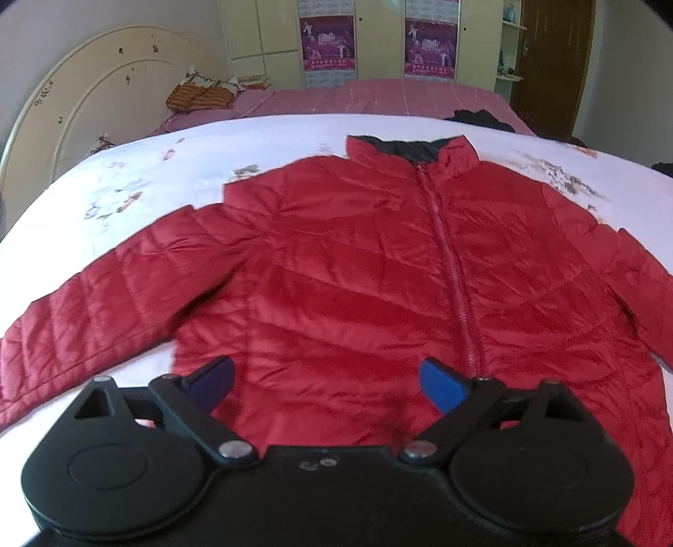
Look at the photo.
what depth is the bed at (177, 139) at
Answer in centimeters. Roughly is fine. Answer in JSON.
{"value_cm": 50}

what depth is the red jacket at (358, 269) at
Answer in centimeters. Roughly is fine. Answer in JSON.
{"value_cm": 23}

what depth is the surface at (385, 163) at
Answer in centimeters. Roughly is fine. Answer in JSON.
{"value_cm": 33}

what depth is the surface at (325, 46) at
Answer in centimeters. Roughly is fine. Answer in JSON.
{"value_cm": 173}

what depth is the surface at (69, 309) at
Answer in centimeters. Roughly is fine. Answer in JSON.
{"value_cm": 23}

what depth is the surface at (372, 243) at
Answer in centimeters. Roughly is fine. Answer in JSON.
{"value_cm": 25}

